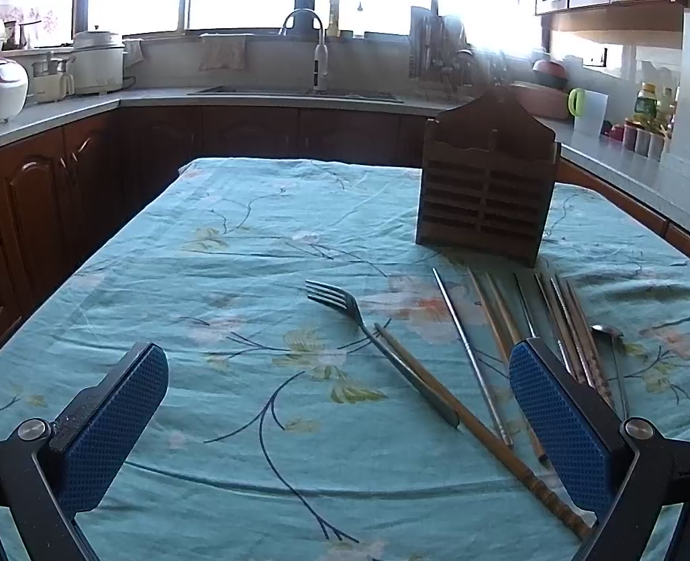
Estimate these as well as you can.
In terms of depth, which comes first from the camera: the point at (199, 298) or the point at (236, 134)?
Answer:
The point at (199, 298).
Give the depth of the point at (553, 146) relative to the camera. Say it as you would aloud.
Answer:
Thirty-eight centimetres.
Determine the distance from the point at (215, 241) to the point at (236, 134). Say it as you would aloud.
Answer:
One hundred eight centimetres.
